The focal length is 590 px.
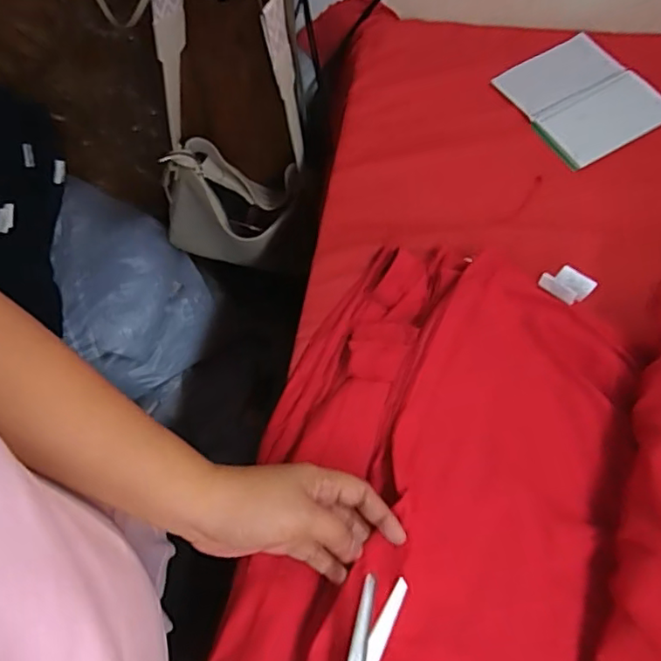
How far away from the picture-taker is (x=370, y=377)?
1.783 ft

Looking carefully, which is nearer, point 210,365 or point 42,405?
point 42,405

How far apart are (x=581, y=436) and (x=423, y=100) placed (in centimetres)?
43.2

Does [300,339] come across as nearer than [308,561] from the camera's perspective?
No

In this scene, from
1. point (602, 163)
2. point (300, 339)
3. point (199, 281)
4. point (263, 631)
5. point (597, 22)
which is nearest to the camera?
point (263, 631)

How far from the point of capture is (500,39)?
74.6 centimetres

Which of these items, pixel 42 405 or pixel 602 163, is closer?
pixel 42 405

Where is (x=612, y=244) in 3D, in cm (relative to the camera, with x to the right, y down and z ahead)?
(28.5, -8.8, 60.4)

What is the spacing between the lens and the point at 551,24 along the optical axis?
0.739m

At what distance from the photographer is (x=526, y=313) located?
20.71 inches

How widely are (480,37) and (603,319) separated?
1.365 feet

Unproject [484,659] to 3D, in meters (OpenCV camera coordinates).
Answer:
(0.115, 0.246, 0.448)

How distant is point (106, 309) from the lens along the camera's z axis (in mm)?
911

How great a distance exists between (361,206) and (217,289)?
48.1 cm

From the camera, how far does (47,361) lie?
1.163ft

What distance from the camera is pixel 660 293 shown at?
48.4 centimetres

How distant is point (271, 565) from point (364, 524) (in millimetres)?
82

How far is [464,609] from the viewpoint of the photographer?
46.5 centimetres

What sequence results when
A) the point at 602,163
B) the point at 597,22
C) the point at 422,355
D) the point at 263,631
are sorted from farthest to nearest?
the point at 597,22
the point at 602,163
the point at 422,355
the point at 263,631

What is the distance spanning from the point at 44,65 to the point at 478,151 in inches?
23.34

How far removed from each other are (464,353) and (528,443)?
3.63 inches

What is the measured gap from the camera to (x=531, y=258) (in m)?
0.599

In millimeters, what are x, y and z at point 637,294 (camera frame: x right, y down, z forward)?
(296, -35, 576)
